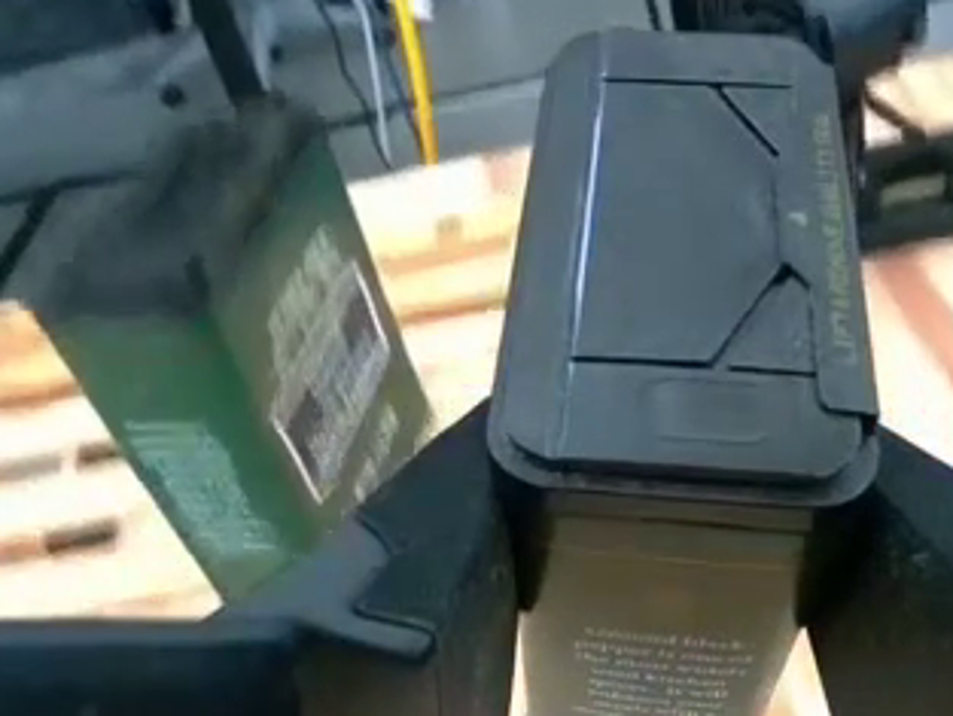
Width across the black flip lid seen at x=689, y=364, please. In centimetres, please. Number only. 3.2
